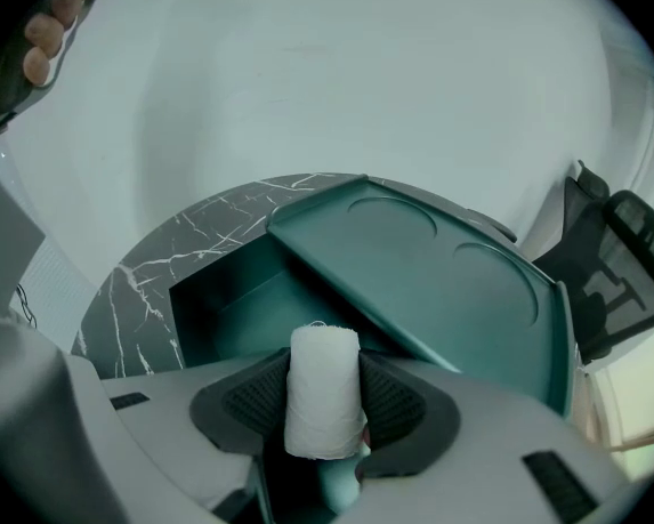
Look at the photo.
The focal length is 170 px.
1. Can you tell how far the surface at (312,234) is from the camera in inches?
5.0 inches
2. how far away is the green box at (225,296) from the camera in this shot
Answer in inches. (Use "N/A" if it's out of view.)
5.4 inches
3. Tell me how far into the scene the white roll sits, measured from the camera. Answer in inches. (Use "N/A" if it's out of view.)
3.2 inches
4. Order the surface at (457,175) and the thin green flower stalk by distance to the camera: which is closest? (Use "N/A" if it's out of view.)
N/A
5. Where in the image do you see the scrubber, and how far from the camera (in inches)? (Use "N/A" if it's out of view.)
N/A
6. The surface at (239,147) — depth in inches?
17.2 inches
